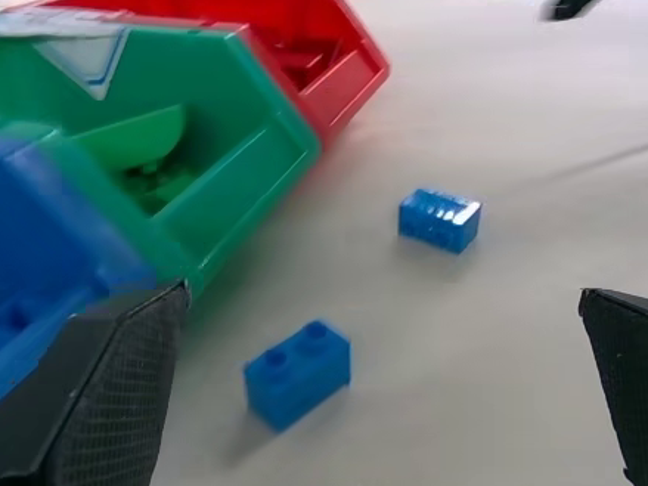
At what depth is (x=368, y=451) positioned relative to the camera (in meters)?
0.17

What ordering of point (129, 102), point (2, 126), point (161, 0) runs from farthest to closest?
point (161, 0), point (129, 102), point (2, 126)

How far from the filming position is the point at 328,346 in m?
0.18

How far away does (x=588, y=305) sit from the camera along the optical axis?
10.4cm

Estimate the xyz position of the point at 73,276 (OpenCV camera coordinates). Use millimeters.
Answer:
(-71, 10, 167)

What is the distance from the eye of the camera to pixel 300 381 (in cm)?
17.0

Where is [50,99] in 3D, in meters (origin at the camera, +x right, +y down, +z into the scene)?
(-0.138, -0.072, 0.300)

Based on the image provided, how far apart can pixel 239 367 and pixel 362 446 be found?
5.1 cm

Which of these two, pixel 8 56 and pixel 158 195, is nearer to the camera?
pixel 158 195

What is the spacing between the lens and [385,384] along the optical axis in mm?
188

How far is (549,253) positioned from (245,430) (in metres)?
0.15

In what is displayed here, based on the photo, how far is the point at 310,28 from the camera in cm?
35.3

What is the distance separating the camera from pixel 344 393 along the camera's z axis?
0.19m

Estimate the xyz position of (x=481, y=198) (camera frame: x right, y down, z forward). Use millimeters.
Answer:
(77, -22, 285)

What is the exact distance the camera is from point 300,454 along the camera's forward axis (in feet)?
0.55

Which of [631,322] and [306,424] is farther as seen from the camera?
[306,424]

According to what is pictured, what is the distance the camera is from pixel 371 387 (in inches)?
7.37

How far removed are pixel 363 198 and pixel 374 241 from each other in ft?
0.12

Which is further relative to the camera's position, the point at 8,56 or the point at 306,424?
the point at 8,56

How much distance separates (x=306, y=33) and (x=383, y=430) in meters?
0.26

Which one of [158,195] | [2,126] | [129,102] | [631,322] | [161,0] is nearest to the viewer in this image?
[631,322]

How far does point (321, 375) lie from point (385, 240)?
0.315 ft

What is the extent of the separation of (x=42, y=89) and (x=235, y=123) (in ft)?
0.36
